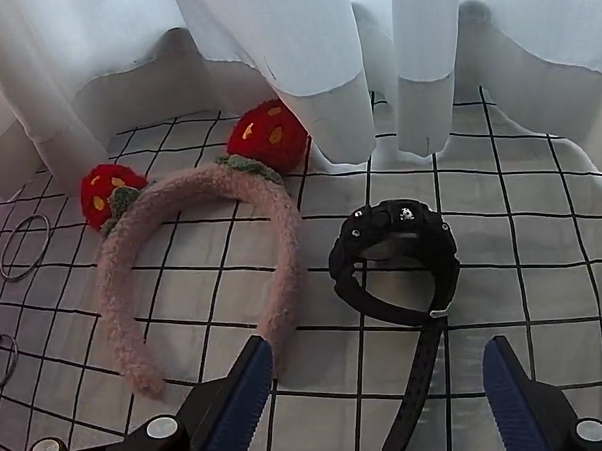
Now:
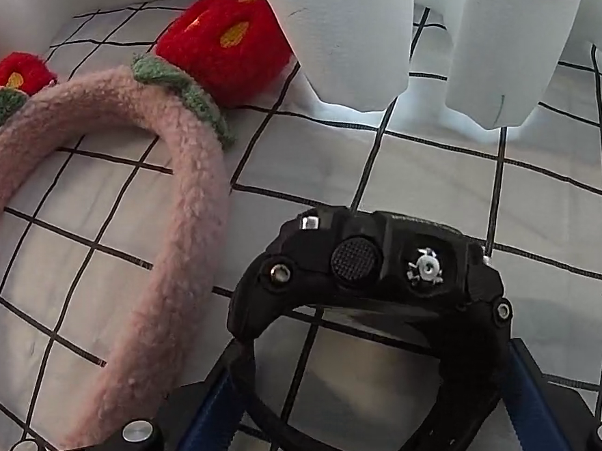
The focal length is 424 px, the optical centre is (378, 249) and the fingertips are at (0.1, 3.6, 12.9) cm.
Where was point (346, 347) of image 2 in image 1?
[381, 277]
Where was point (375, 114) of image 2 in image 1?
[363, 164]
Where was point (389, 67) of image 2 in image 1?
[366, 138]
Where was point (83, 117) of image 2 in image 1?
[184, 198]
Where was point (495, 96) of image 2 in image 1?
[423, 139]
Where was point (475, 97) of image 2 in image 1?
[413, 142]
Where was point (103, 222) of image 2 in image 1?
[221, 255]
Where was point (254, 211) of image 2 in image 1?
[315, 227]
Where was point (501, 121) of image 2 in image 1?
[430, 151]
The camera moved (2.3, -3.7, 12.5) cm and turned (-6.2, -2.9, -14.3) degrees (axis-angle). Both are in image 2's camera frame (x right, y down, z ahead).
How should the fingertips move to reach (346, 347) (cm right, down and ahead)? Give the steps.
In image 1: (381, 277)
Lens distortion: small
With the camera's turn undone = (381, 277) rotated by (6.2, 2.9, 14.3) degrees = (401, 234)
Parallax in y = 234 − 347 = -113 px
Pixels from centre = 234 − 249 = -15 px
Depth = (focal length × move down − pixels from centre × move ahead) / parallax = (424 × (-3.7) − (-15) × 12.5) / (-113) = (-1568.8 − (-187.5)) / (-113) = -1381.3 / (-113) = 12.2 cm
Right of the camera = (x − centre x) × depth / focal length = (346 − 378) × 12.2 / 424 = -0.9 cm
Down from the camera = (y − centre y) × depth / focal length = (347 − 249) × 12.2 / 424 = 2.8 cm
Offset = (right, down, depth) − fingertips = (-0.9, 2.8, 12.2) − (0.1, 3.6, 12.9) = (-1.0, -0.8, -0.7) cm
Between the fingers? yes
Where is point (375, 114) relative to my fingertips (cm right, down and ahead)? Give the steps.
In image 1: (363, 164)
Lens distortion: small
With the camera's turn undone = (363, 164) rotated by (6.2, 2.9, 14.3) degrees = (412, 117)
Parallax in x = 412 − 375 = 37 px
Pixels from centre = 412 − 378 = 34 px
Depth = (focal length × move right − pixels from centre × move ahead) / parallax = (424 × 2.3 − 34 × 12.5) / 37 = (975.2 − 425) / 37 = 550.2 / 37 = 14.9 cm
Right of the camera ≈ -0.1 cm
Down from the camera ≈ -4.9 cm
Offset = (right, down, depth) − fingertips = (-0.1, -4.9, 14.9) − (0.1, 3.6, 12.9) = (-0.2, -8.5, 2.0) cm
Between the fingers? no
